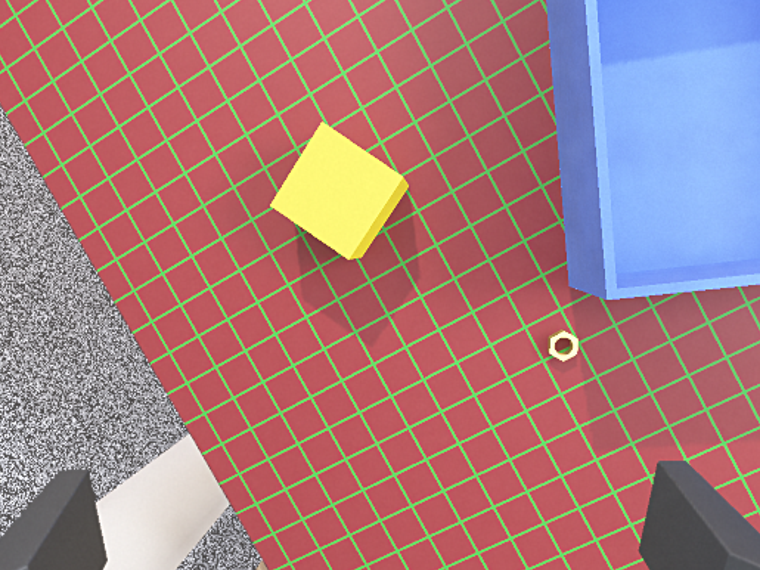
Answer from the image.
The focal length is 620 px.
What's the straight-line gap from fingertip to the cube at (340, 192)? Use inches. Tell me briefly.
7.7 inches.

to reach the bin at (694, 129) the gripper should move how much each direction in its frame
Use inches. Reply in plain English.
6.1 inches right, 1.5 inches up and 8.5 inches forward to reach the bin at (694, 129).

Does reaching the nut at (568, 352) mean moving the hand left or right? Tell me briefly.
Right, I think.

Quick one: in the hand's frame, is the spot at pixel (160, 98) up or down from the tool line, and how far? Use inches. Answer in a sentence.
Jog 1.9 inches up.

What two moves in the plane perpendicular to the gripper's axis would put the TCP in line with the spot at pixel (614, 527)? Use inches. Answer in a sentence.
Correction is 5.1 inches right and 6.0 inches down.

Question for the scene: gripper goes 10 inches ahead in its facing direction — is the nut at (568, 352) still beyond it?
No

